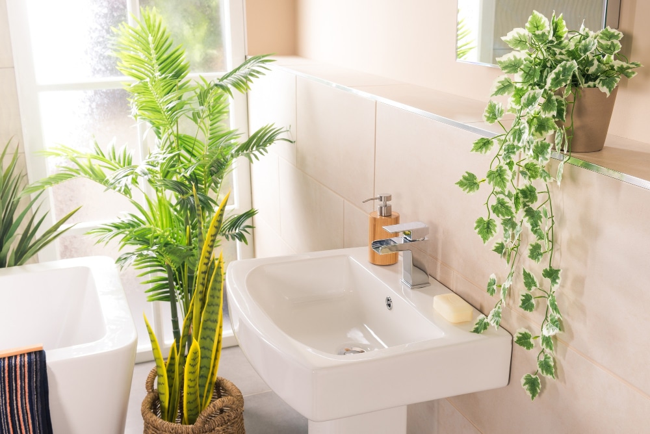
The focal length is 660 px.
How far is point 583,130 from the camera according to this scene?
1185 mm

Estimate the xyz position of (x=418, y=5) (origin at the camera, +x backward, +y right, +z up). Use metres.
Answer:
(-2.07, 0.29, 0.66)

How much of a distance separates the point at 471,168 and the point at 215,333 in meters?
1.01

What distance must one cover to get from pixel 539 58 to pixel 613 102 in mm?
161

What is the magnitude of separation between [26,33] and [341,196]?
154 centimetres

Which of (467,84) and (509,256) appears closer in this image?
(509,256)

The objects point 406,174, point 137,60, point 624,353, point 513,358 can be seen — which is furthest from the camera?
point 137,60

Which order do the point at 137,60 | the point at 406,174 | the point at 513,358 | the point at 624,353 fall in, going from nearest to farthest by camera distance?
the point at 624,353
the point at 513,358
the point at 406,174
the point at 137,60

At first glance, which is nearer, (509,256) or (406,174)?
(509,256)

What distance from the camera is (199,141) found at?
9.28 ft

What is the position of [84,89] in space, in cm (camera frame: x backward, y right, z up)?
(-289, -105, 56)

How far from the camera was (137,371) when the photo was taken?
3.17 m

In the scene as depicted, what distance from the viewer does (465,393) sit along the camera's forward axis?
1.43 meters

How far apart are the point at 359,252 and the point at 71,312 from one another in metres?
1.10

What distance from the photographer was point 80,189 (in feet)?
9.77

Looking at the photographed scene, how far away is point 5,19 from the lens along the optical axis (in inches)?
106

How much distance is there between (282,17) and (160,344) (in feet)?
5.50

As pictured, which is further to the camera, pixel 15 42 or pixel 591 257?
pixel 15 42

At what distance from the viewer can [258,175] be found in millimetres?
3172

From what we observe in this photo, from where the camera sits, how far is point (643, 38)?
1267 millimetres

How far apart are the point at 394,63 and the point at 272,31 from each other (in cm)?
102

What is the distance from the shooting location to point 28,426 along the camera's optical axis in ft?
5.64

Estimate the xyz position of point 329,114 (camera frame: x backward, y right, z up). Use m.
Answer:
(-2.25, 0.02, 0.35)
